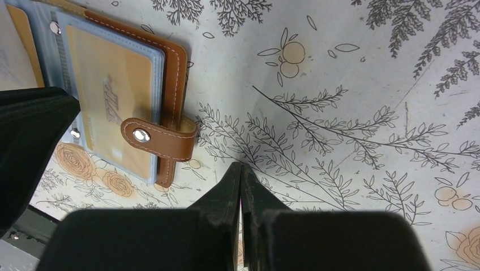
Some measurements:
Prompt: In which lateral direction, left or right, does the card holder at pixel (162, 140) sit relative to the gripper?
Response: left

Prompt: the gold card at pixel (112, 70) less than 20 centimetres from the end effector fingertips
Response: yes

